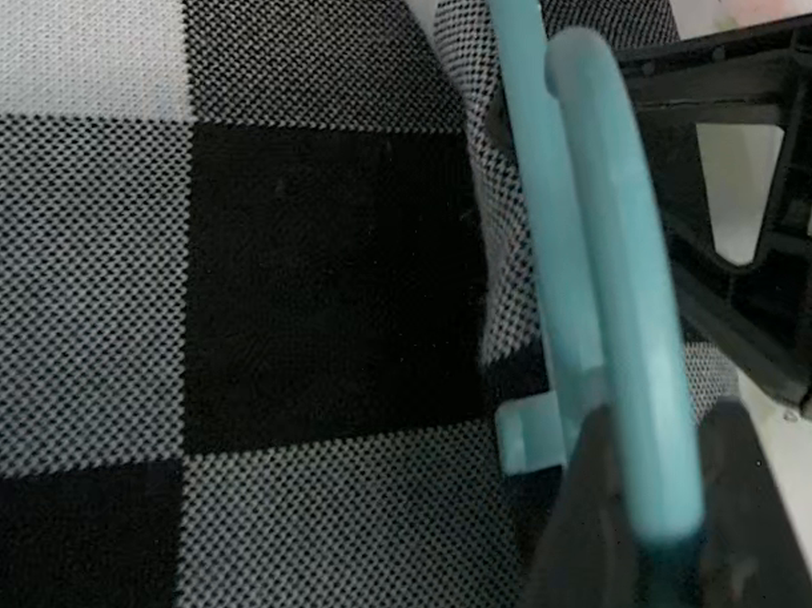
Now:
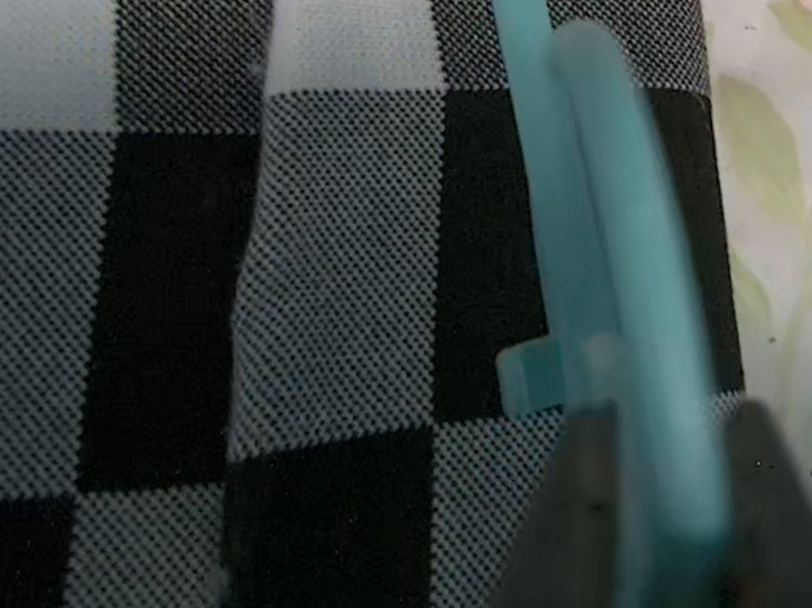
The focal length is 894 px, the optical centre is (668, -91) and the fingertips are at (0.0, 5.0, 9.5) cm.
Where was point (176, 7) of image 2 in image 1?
[236, 10]
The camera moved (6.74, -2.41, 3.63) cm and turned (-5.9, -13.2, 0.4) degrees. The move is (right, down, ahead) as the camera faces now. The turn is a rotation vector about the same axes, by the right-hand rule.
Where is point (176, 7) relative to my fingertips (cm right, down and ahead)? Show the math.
Same point in image 1: (236, 10)
Lens distortion: small
With the camera's turn undone = (236, 10) rotated by (5.9, 13.2, -0.4) degrees = (471, -85)
Parallax in x = 471 − 176 = 295 px
Pixels from centre = 471 − 668 = -197 px
Depth = (focal length × move right − pixels from centre × move ahead) ÷ parallax = (894 × 6.74 − (-197) × 3.63) ÷ 295 = (6025.56 − (-715.11)) ÷ 295 = 6740.67 ÷ 295 = 22.8 cm
Right of the camera ≈ -12.5 cm
Down from the camera ≈ 2.3 cm
From the fingertips = (right, down, depth) − fingertips = (-12.5, 2.3, 22.8) − (0.0, 5.0, 9.5) = (-12.5, -2.7, 13.3) cm
Between the fingers? no
